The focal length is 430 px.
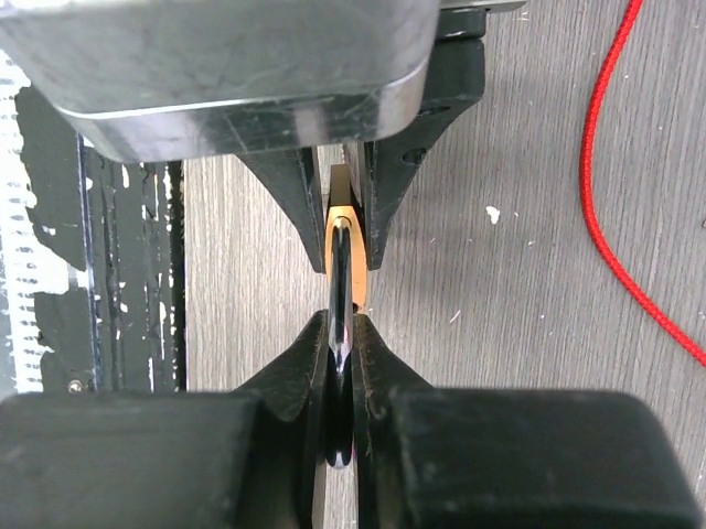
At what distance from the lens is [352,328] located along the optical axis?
4.85 inches

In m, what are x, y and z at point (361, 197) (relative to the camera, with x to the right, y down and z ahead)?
(0.006, -0.028, 0.172)

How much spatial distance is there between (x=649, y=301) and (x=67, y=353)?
1.241 feet

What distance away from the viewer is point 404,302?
267mm

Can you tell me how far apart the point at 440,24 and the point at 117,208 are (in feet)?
0.856

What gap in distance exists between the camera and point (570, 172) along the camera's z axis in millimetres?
240

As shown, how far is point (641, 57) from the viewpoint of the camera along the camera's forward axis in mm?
225

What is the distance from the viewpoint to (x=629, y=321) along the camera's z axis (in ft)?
0.819

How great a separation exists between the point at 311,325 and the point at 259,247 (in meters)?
0.157

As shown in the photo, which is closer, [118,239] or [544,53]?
[544,53]

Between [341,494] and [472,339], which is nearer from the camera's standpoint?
[472,339]

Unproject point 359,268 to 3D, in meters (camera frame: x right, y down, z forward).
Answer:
(0.005, 0.000, 0.175)

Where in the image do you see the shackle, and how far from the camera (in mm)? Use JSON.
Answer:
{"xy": [341, 364], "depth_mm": 109}

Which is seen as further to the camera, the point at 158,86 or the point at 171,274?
the point at 171,274

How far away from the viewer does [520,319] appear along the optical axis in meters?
0.259

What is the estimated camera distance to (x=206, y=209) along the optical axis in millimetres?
276

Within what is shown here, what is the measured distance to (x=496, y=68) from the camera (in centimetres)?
23.6

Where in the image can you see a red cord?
(587,187)

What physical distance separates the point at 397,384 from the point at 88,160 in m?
0.281
